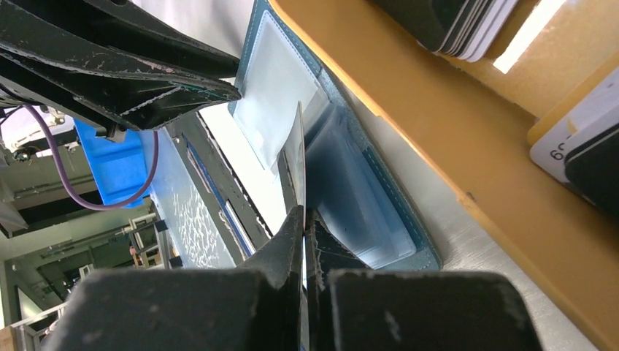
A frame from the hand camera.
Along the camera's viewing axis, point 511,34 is 2.9 inches out.
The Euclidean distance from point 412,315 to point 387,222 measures 4.2 inches.
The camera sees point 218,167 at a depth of 12.7 inches.
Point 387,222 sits 5.4 inches from the camera.
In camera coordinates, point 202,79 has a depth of 7.5 inches.
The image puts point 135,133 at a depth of 28.6 inches.
